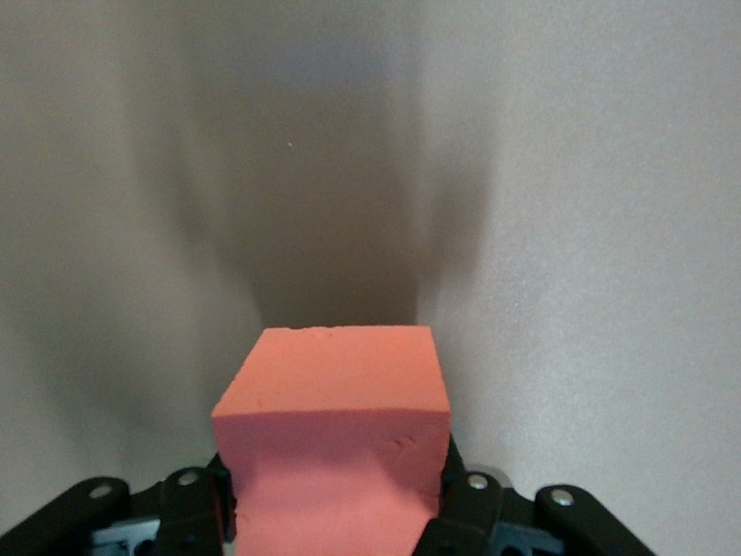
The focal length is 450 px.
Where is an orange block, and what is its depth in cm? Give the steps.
Location: (332, 416)
Edge pixels: (217, 441), (447, 441)
Apparent size = 447 - 217 = 230 px
Real size ~ 5.7 cm
Depth = focal length * real size / apparent size = 450 * 5.7 / 230 = 11.2 cm
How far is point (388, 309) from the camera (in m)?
0.199
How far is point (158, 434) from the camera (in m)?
0.245
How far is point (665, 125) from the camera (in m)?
0.159
